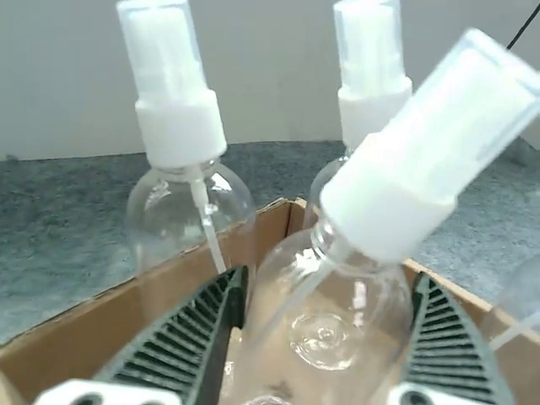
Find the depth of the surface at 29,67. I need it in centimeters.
27.5 centimeters.
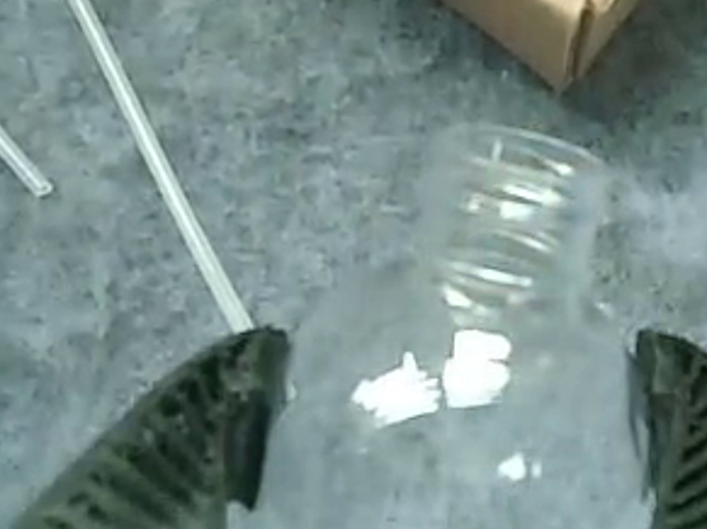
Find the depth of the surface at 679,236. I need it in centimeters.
18.5 centimeters.
